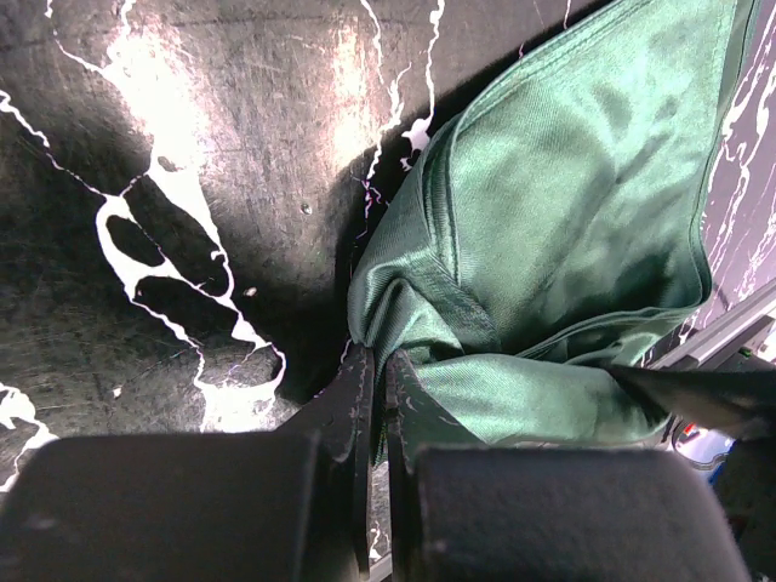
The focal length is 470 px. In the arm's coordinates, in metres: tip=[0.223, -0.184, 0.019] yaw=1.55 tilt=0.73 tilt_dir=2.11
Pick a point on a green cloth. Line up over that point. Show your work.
Green cloth: pixel (535, 251)
Going straight down, the gripper lands at: (383, 356)
Gap right in the picture ~ 0.082 m
Gap up in the picture ~ 0.013 m
Picture right, in the arm's axes = (cos(yaw), sin(yaw)) = (cos(1.55), sin(1.55)) = (0.021, 1.000)
Picture up, in the arm's axes = (-sin(yaw), cos(yaw)) = (-1.000, 0.021)
Move = gap right * picture right + gap up * picture up = 0.082 * (0.021, 1.000) + 0.013 * (-1.000, 0.021) = (-0.011, 0.082) m
Target = tip + move = (0.223, -0.184) + (-0.011, 0.082) = (0.212, -0.102) m
Distance to move = sqrt((-0.011)**2 + 0.082**2) = 0.083 m
Lined up to begin with (within 0.02 m)? 0.083 >= 0.02, so no
